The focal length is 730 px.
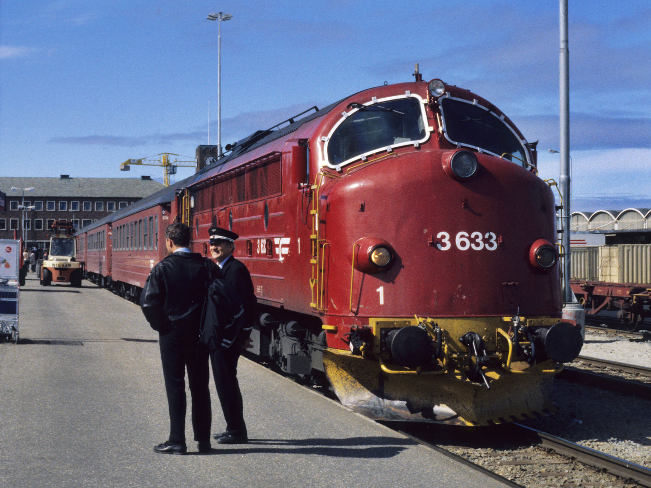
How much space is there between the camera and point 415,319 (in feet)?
22.5

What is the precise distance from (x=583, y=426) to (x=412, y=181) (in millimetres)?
3533

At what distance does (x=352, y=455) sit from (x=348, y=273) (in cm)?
187

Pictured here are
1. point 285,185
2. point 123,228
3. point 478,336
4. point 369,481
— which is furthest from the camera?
point 123,228

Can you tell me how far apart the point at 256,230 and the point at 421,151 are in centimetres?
323

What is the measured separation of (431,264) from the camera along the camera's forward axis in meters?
6.96

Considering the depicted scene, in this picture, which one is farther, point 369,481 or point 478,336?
point 478,336

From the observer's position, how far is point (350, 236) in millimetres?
7116

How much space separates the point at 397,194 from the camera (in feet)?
23.0

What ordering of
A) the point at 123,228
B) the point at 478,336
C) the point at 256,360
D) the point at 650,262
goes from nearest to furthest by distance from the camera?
the point at 478,336 < the point at 256,360 < the point at 650,262 < the point at 123,228

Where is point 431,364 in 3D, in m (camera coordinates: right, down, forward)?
(0.99, 1.13, 6.81)

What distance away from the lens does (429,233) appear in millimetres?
6995

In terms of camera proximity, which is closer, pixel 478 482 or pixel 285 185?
pixel 478 482

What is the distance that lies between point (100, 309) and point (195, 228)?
8.05m

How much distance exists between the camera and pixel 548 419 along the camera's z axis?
27.8 ft

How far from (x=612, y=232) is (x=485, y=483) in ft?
74.5

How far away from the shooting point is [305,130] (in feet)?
27.4

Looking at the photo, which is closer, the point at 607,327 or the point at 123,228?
the point at 607,327

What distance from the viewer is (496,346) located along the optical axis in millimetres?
6954

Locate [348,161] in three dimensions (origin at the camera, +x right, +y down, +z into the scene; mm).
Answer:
(237, -862, 7557)

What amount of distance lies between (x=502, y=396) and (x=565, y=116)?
32.5ft

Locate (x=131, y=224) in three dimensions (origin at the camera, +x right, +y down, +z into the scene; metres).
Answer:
(-6.44, -0.65, 24.08)

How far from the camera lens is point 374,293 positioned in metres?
6.96
